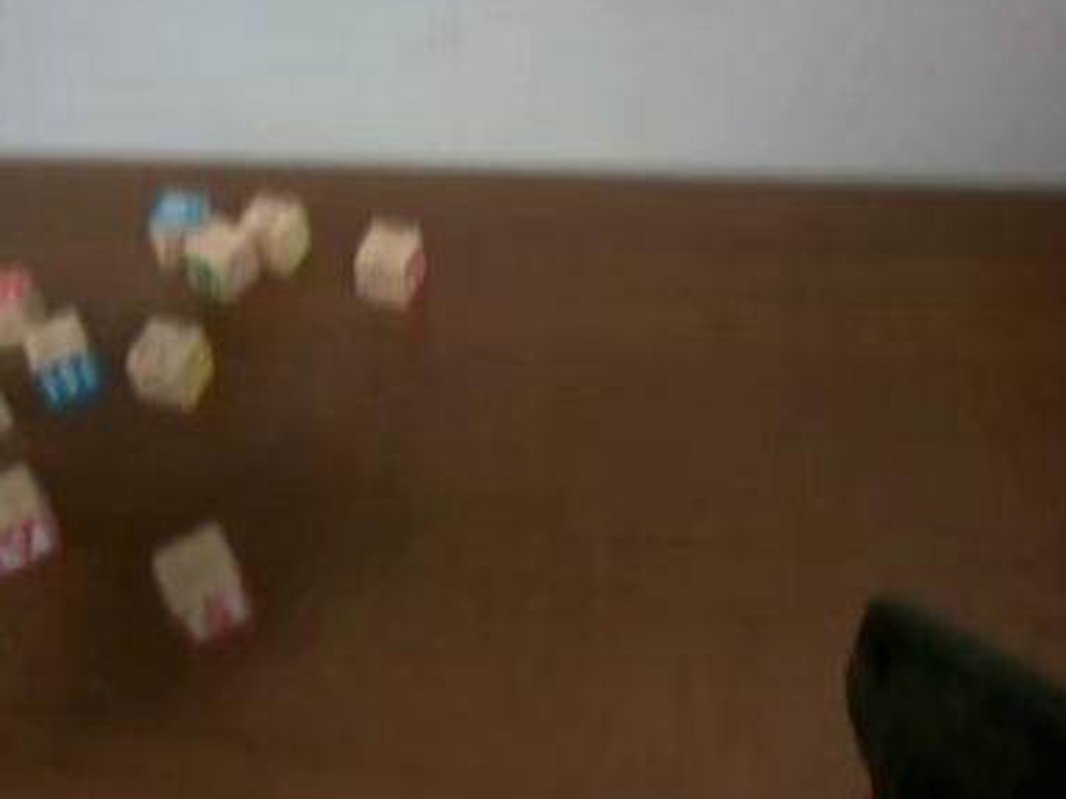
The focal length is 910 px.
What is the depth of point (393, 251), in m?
0.512
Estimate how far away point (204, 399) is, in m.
0.484
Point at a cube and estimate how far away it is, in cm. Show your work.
Location: (196, 574)
Edges: (180, 540), (223, 633)
Apparent size = √((223 - 180)² + (633 - 540)²) = 102 px
True size ≈ 4.4 cm
Depth = focal length × true size / apparent size = 910 × 4.4 / 102 = 39.3 cm
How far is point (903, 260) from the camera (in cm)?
52.3
